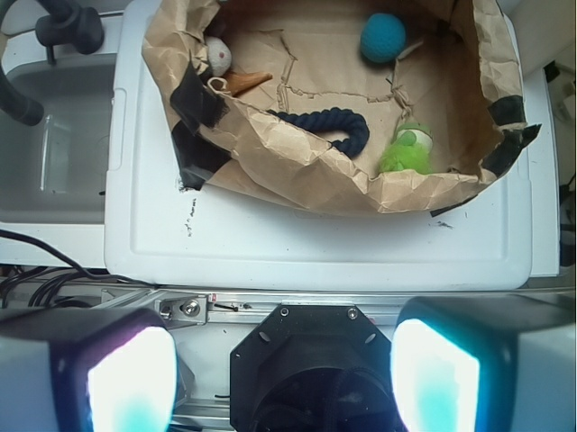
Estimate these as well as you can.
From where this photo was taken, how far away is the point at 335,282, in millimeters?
270mm.
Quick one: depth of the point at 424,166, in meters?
0.243m.
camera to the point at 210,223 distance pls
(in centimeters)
27.7cm.
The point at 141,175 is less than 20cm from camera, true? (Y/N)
N.
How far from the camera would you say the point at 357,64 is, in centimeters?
29.2cm.
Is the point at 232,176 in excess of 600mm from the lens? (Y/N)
N.
